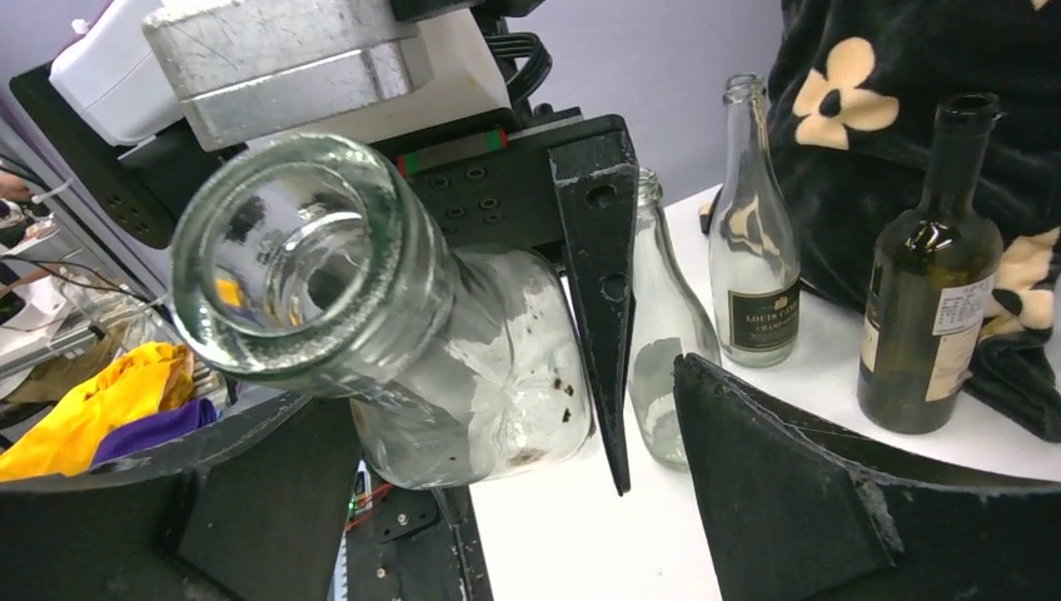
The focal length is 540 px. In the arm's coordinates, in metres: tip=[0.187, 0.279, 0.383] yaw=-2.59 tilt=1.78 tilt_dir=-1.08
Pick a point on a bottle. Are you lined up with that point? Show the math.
Bottle: at (937, 253)
Where the gripper would land, going straight down: (522, 363)
Gap right in the image ≈ 0.241 m
Gap up in the image ≈ 0.199 m
Image right, in the arm's axes = (cos(yaw), sin(yaw)) = (cos(-2.59), sin(-2.59)) = (-0.852, -0.524)
Image up, in the arm's axes = (-sin(yaw), cos(yaw)) = (0.524, -0.852)
Move = gap right × image right + gap up × image up = 0.241 × (-0.852, -0.524) + 0.199 × (0.524, -0.852) = (-0.101, -0.296) m
Goal = tip + move = (0.187, 0.279) + (-0.101, -0.296) = (0.086, -0.017) m
Distance to move = √((-0.101)² + (-0.296)²) = 0.313 m
Lined up (within 0.02 m)? 0.313 ≥ 0.02, so no
